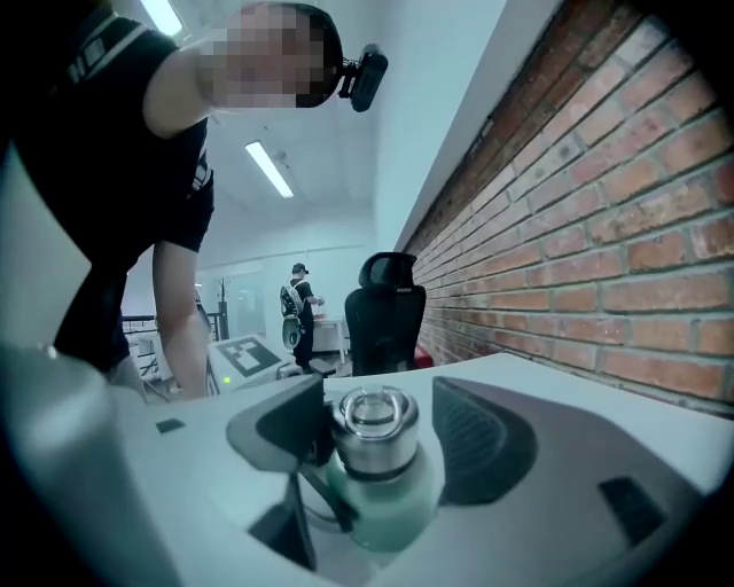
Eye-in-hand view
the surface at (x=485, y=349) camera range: 56.4 cm
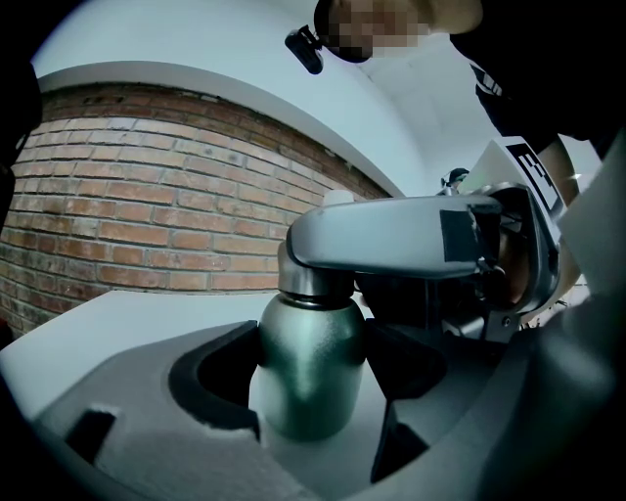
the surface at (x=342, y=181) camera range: 78.0 cm
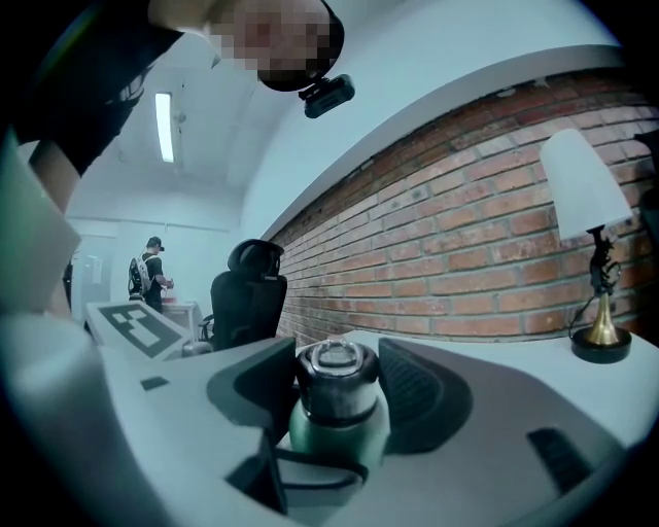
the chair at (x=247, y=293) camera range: 61.7 cm
